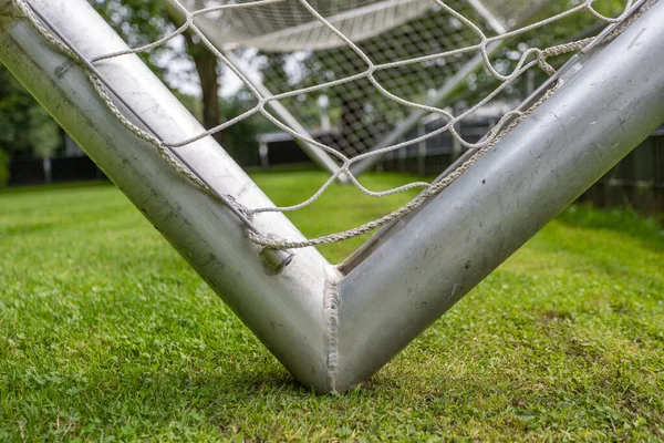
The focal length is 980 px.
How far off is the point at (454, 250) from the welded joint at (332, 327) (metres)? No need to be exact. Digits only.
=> 0.2
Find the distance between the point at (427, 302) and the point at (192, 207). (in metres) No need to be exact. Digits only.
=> 0.3
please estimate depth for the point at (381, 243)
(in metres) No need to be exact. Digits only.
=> 1.2
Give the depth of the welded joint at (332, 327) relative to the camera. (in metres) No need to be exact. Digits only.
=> 1.2
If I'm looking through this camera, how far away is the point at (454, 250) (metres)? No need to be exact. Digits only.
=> 1.2
